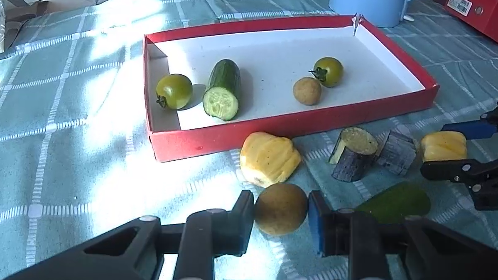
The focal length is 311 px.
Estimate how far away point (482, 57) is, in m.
0.532
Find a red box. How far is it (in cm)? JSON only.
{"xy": [496, 18], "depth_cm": 55.7}
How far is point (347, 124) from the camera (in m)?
0.300
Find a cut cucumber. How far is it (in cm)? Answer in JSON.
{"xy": [222, 89], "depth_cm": 27.2}
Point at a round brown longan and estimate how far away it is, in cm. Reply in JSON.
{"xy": [280, 209], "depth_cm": 13.5}
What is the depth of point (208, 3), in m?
0.531
